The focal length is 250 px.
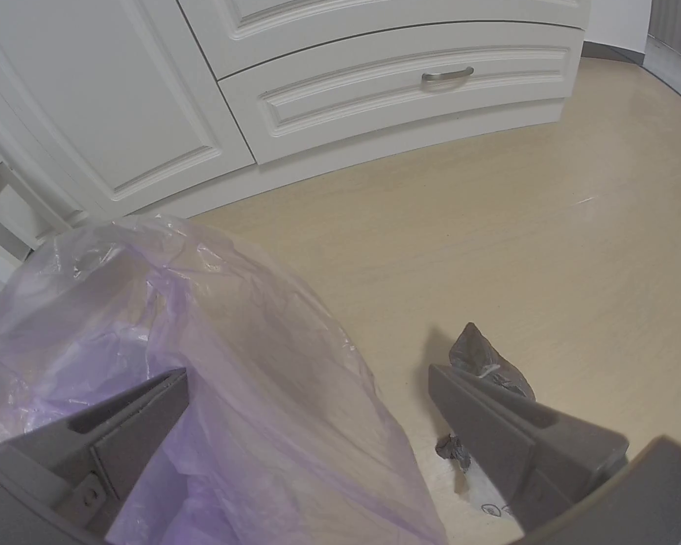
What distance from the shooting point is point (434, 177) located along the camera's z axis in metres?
0.48

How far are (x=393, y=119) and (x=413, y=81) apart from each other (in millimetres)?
84

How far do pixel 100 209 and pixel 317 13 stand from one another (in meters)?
0.62

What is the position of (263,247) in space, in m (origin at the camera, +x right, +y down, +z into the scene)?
(-0.143, -0.045, 0.458)

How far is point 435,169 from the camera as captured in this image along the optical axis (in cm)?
48.7

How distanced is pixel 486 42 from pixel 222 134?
1.723ft

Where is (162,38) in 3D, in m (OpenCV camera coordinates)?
(-0.252, -0.339, 0.217)

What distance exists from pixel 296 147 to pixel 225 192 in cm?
19.9

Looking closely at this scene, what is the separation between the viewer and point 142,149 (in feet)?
1.17

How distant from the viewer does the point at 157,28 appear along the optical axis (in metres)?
0.20

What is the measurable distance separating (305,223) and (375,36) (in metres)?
0.35

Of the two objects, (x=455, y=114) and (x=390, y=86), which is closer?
(x=390, y=86)

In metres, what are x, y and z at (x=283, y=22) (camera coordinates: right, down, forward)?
(-0.071, -0.357, 0.255)

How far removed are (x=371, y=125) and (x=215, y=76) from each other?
0.967ft

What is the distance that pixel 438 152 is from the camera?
512mm

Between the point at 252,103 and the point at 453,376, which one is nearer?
the point at 453,376

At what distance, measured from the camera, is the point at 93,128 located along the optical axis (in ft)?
0.93

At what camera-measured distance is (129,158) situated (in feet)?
1.18

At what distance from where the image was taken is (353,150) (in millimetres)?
498

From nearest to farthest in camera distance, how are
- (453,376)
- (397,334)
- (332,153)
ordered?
(453,376), (397,334), (332,153)

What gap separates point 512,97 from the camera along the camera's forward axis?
427 millimetres

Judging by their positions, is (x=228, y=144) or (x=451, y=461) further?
(x=228, y=144)

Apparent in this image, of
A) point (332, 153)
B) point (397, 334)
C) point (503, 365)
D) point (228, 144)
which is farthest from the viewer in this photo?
point (332, 153)
